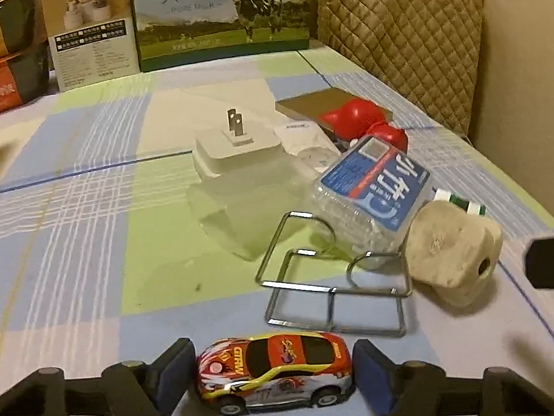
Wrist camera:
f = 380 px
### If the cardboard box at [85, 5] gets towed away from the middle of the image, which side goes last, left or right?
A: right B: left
A: right

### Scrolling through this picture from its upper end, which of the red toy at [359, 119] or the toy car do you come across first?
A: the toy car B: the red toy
B: the red toy

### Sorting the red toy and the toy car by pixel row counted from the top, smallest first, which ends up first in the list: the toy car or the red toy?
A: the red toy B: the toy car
A: the red toy

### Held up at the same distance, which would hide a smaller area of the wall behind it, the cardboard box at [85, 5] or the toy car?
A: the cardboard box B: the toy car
B: the toy car

